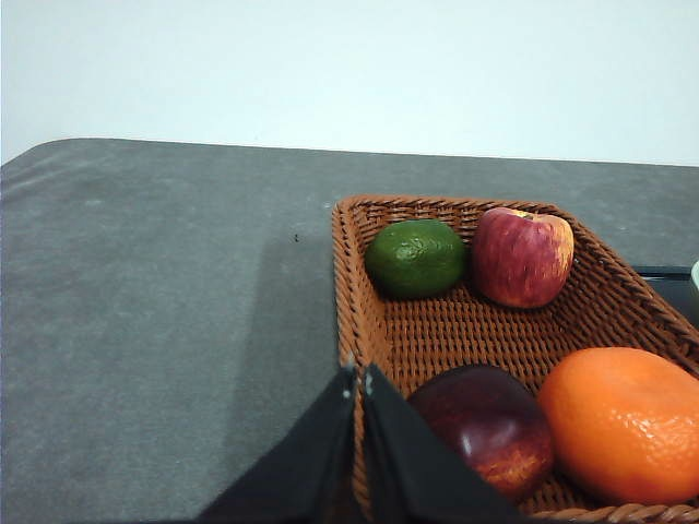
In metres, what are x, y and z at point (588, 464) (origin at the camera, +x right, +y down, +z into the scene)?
(0.096, 0.087, 0.214)

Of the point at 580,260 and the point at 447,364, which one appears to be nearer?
the point at 447,364

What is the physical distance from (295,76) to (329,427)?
645 millimetres

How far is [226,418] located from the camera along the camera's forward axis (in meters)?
0.278

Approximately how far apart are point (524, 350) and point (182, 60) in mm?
568

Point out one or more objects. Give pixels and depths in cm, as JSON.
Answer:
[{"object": "plum", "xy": [485, 431], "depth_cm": 19.7}, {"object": "dark green fruit", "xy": [415, 257], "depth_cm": 34.5}, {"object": "red-yellow apple", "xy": [522, 257], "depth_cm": 33.7}, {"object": "basket", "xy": [460, 326], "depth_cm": 35.1}]

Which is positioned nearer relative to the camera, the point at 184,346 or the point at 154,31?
the point at 184,346

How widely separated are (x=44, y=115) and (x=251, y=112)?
278 mm

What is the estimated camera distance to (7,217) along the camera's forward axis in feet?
1.537

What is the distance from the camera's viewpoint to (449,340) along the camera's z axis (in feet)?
1.103

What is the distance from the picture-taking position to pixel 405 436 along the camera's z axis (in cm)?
9.0

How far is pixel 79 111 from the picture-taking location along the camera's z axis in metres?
0.676

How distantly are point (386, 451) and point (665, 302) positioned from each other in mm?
279

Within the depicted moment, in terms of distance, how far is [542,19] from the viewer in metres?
0.650

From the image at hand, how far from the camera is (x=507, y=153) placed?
0.745 m

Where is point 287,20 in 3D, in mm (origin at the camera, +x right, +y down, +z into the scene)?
(-96, -306, 633)

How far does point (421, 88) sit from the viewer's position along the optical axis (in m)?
0.687
